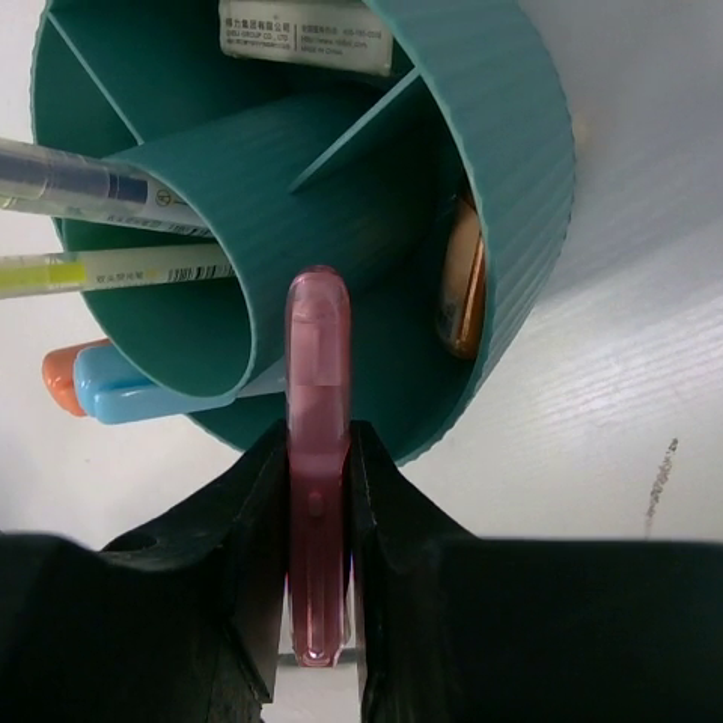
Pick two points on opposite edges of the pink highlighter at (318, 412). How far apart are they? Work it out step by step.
Real span ≈ 8.0 cm
Endpoints: (318, 267), (318, 666)
Apparent span = 666 - 267 = 399 px
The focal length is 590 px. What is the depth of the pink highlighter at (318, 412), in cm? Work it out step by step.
Distance from the camera = focal length * real span / apparent span = 590 * 8.0 / 399 = 11.8 cm
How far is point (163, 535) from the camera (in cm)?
7.6
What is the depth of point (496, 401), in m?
0.25
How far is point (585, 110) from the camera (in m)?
0.18
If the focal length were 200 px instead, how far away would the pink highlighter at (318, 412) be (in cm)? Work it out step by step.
Distance from the camera = focal length * real span / apparent span = 200 * 8.0 / 399 = 4.0 cm
